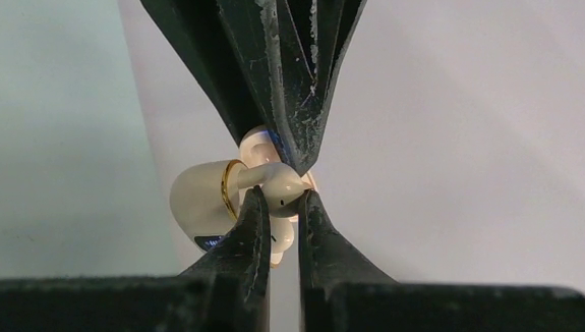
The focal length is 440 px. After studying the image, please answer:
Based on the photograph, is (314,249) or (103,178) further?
(103,178)

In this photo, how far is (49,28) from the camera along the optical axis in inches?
20.06

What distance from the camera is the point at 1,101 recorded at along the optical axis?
41.4cm

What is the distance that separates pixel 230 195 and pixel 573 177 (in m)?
0.604

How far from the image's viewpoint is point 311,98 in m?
0.154

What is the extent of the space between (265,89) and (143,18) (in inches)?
24.55

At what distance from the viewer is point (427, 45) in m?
0.622

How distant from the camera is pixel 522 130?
23.89 inches

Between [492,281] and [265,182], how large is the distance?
57.7 centimetres

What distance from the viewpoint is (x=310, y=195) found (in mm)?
135

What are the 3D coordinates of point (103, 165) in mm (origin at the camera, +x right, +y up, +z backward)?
(-241, 1, -553)

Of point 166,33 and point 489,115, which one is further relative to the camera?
point 489,115

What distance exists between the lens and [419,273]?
0.630 meters

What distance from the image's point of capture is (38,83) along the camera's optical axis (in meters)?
0.468

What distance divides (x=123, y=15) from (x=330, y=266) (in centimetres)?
71.2

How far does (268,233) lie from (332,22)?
85 millimetres

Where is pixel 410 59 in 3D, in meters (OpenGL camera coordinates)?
(0.170, 0.153, -0.625)

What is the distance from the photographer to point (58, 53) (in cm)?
51.6

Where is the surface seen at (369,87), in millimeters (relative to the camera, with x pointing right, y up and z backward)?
(112, 115, -634)

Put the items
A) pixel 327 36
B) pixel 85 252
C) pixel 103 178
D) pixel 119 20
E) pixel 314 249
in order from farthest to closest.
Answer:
pixel 119 20
pixel 103 178
pixel 85 252
pixel 327 36
pixel 314 249

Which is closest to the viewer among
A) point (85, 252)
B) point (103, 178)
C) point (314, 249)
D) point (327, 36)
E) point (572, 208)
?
point (314, 249)

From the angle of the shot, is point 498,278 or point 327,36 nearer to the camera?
point 327,36

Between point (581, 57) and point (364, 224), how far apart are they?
0.377m
